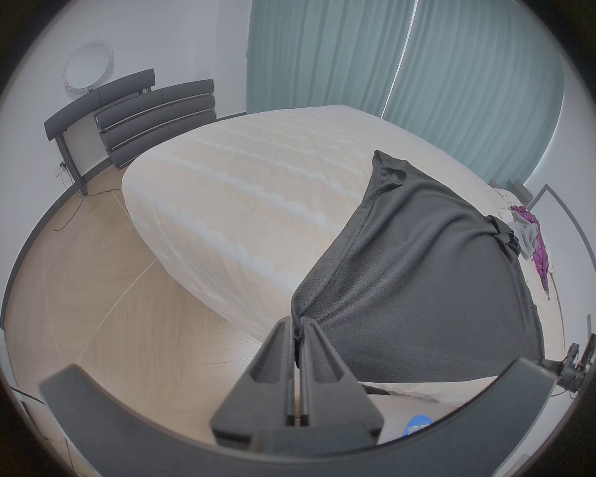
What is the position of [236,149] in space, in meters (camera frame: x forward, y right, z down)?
(0.254, -0.108, -0.158)

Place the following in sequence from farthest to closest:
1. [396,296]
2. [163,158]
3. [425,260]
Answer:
[163,158], [425,260], [396,296]

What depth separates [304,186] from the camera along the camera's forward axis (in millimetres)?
209

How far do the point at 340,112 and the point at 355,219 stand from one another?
89.2 centimetres

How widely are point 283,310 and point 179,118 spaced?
6.375 feet

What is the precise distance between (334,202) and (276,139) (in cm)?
21.1

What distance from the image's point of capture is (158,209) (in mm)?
172

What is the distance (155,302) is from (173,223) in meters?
0.523

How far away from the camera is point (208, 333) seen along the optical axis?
42.9 cm

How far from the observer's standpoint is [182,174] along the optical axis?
0.651ft

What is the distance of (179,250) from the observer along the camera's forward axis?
0.200m

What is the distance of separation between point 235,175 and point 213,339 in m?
0.495

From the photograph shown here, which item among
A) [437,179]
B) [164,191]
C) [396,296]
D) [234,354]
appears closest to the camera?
[396,296]

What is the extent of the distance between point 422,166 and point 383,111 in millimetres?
1271

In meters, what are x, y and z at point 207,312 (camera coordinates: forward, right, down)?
(0.464, -0.298, 0.245)

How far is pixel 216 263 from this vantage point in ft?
0.528

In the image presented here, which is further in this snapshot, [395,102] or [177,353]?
[395,102]

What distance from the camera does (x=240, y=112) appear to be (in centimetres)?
170.7

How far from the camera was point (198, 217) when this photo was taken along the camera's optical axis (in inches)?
6.47

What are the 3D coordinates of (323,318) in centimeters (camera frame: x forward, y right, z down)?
(11.7, 2.0, 6.2)

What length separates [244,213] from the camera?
0.171 metres

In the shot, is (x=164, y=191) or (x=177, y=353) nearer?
(x=164, y=191)

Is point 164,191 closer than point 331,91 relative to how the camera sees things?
Yes
